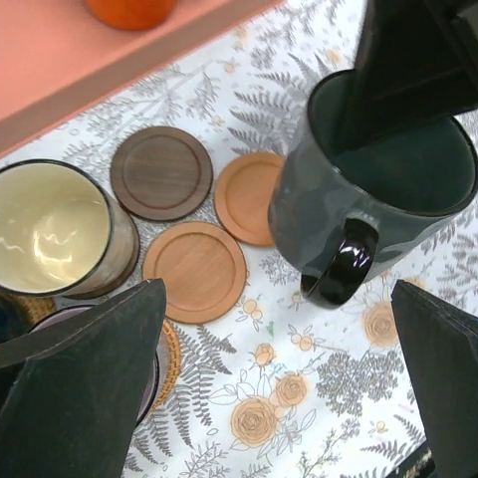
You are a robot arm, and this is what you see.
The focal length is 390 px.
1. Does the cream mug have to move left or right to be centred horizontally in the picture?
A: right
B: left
A
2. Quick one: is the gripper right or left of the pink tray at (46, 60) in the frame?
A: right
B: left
A
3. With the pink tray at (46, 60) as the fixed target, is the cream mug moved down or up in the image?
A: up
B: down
A
